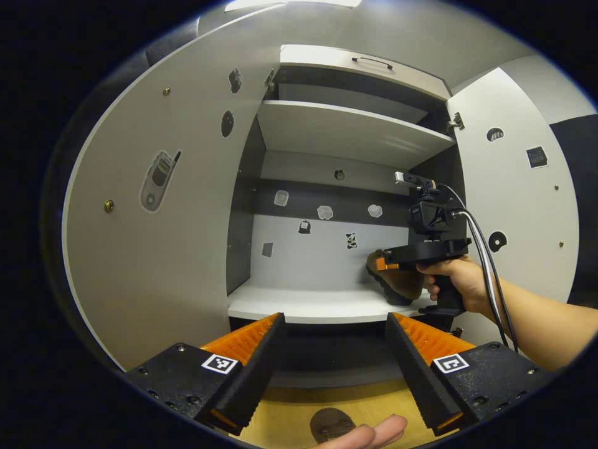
Input: Is the brown shoe seen at (395,281) less than 50 cm away from where the picture was taken?
A. No
B. Yes
Output: B.
Input: What's the as-the-crow-flies distance from the brown shoe seen at (395,281) to the shoe cabinet seen at (336,131)?
A. 39.9 cm
B. 64.8 cm
C. 105.3 cm
D. 171.1 cm
Output: A.
Input: Which one is less deep in the scene, the shoe cabinet seen at (336,131) or point (297,370)?
A. point (297,370)
B. the shoe cabinet seen at (336,131)
Output: A.
